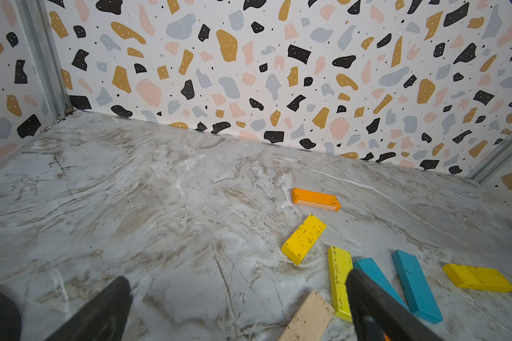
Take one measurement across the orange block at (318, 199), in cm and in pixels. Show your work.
Real span ~ 9.1 cm
Opposite edges: (291, 194), (340, 204)
Apparent span = sqrt((340 - 291)**2 + (204 - 194)**2) = 50 px
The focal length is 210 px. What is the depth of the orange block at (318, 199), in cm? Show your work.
Depth = focal length * real span / apparent span = 210 * 9.1 / 50 = 38.2 cm
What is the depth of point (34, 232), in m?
0.252
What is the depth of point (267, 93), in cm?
50.0
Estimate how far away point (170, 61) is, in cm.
45.5
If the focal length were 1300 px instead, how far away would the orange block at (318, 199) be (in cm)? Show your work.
Depth = focal length * real span / apparent span = 1300 * 9.1 / 50 = 236.6 cm
